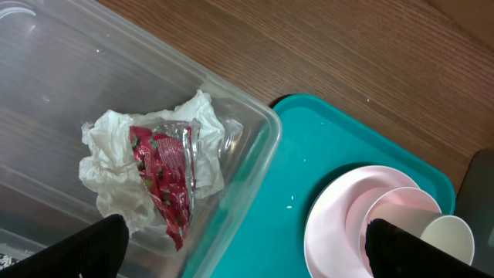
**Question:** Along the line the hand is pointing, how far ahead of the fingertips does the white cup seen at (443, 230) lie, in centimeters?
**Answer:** 11.9 centimeters.

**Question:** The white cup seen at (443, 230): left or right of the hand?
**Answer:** Right.

